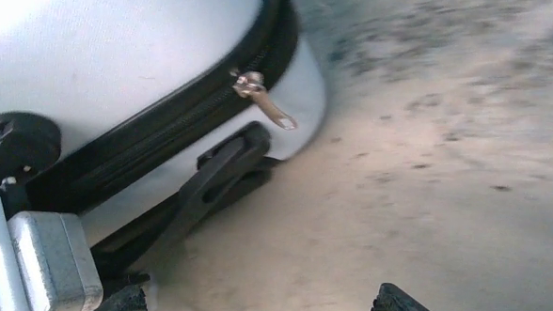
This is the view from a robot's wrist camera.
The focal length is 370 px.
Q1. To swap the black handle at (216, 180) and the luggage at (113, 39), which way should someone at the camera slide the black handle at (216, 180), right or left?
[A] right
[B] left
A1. B

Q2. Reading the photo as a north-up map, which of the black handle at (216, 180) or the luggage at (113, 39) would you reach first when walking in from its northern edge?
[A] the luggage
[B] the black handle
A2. A

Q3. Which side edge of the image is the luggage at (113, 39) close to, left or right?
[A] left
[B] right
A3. A

